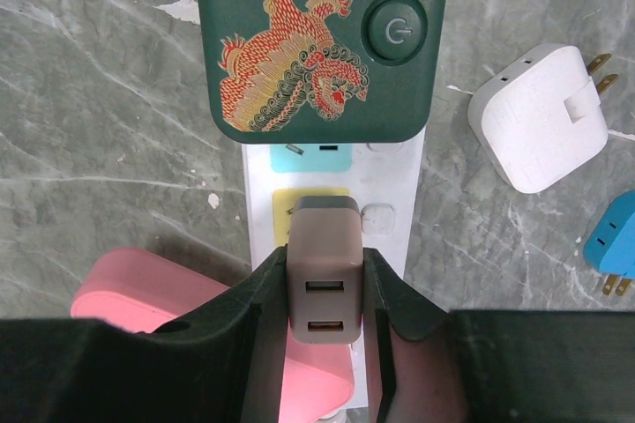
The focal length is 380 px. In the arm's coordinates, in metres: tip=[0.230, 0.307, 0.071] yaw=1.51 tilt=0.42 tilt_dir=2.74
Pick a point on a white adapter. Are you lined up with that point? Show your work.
White adapter: at (535, 116)
Going straight down, the gripper lands at: (329, 257)
Error right in the image ≈ 0.106 m
Error up in the image ≈ 0.040 m
Image right, in the arm's axes = (cos(yaw), sin(yaw)) = (cos(1.51), sin(1.51)) = (0.061, 0.998)
Image up, in the arm's axes = (-sin(yaw), cos(yaw)) = (-0.998, 0.061)
Move = error right × image right + error up × image up = 0.106 × (0.061, 0.998) + 0.040 × (-0.998, 0.061) = (-0.033, 0.108) m
New position = tip + move = (0.230, 0.307) + (-0.033, 0.108) = (0.197, 0.415) m
Distance to move = √((-0.033)² + 0.108²) = 0.113 m
Lined up (within 0.02 m)? 0.113 ≥ 0.02, so no
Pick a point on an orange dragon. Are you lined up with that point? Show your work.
Orange dragon: at (288, 68)
Going straight down, the gripper lands at: (329, 257)
Error right in the image ≈ -0.010 m
Error up in the image ≈ 0.073 m
Image right, in the arm's axes = (cos(yaw), sin(yaw)) = (cos(1.51), sin(1.51)) = (0.061, 0.998)
Image up, in the arm's axes = (-sin(yaw), cos(yaw)) = (-0.998, 0.061)
Move = error right × image right + error up × image up = -0.010 × (0.061, 0.998) + 0.073 × (-0.998, 0.061) = (-0.073, -0.006) m
New position = tip + move = (0.230, 0.307) + (-0.073, -0.006) = (0.157, 0.301) m
Distance to move = √((-0.073)² + (-0.006)²) = 0.073 m
Lined up (within 0.02 m)? 0.073 ≥ 0.02, so no
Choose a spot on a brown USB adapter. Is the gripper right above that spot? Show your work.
Brown USB adapter: at (324, 241)
Going straight down, the gripper lands at: (329, 257)
Error right in the image ≈ -0.002 m
Error up in the image ≈ 0.016 m
Image right, in the arm's axes = (cos(yaw), sin(yaw)) = (cos(1.51), sin(1.51)) = (0.061, 0.998)
Image up, in the arm's axes = (-sin(yaw), cos(yaw)) = (-0.998, 0.061)
Move = error right × image right + error up × image up = -0.002 × (0.061, 0.998) + 0.016 × (-0.998, 0.061) = (-0.016, -0.001) m
New position = tip + move = (0.230, 0.307) + (-0.016, -0.001) = (0.214, 0.306) m
Distance to move = √((-0.016)² + (-0.001)²) = 0.016 m
Lined up (within 0.02 m)? 0.016 < 0.02, so yes
